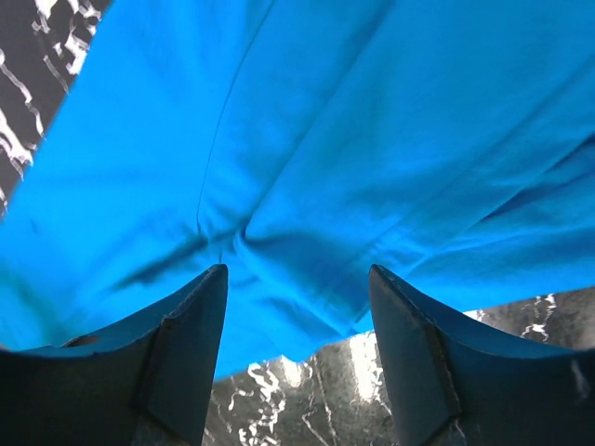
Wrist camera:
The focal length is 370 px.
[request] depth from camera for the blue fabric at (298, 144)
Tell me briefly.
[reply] Somewhere near 181 mm.
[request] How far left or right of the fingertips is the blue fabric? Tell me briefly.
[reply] 1 mm to the right, roughly.
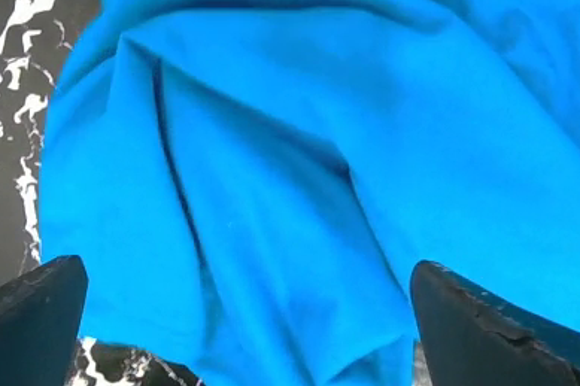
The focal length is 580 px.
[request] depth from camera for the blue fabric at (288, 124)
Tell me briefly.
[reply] Somewhere near 256 mm.
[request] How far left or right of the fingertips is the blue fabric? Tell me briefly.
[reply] 16 mm to the right, roughly.
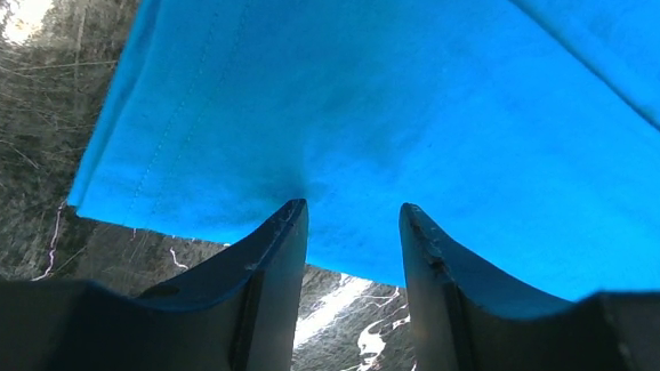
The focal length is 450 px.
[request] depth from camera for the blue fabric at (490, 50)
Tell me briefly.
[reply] Somewhere near 139 mm.
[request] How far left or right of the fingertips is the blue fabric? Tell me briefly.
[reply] 43 mm to the right, roughly.
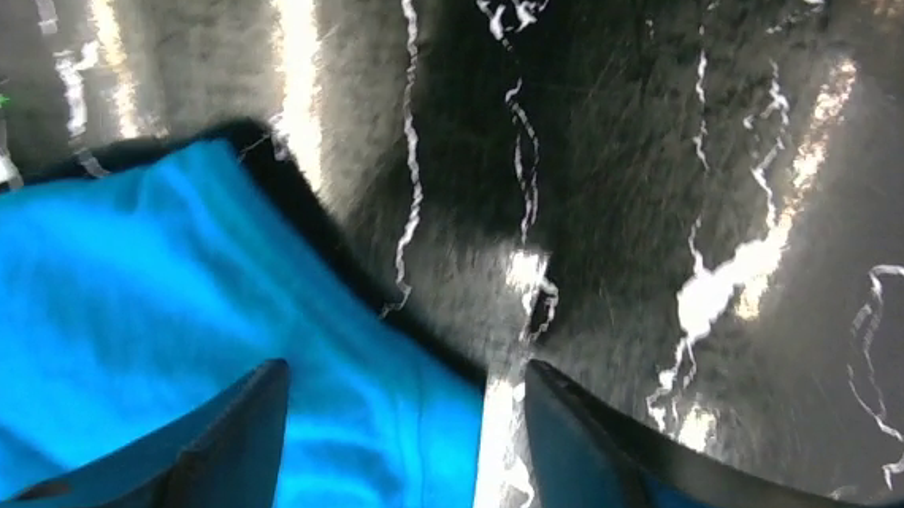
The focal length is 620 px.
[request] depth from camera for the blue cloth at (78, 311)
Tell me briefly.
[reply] Somewhere near 152 mm.
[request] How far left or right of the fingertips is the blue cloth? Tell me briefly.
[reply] 80 mm to the left, roughly.
